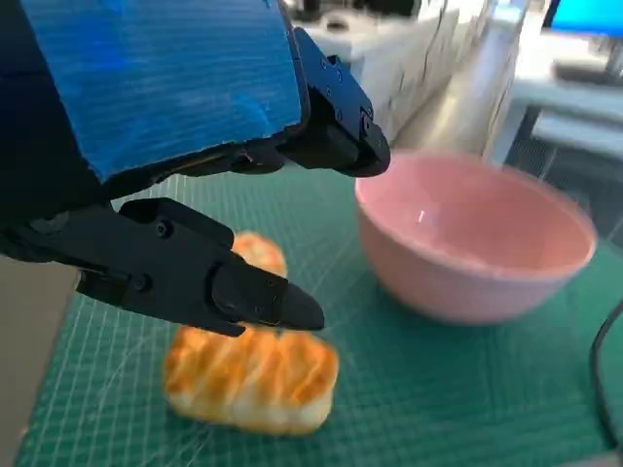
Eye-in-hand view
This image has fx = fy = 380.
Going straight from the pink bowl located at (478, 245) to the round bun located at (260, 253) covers 24 cm.
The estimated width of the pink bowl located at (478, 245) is 18 cm.
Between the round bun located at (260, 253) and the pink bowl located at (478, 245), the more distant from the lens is the pink bowl.
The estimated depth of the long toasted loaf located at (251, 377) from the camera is 22 cm.
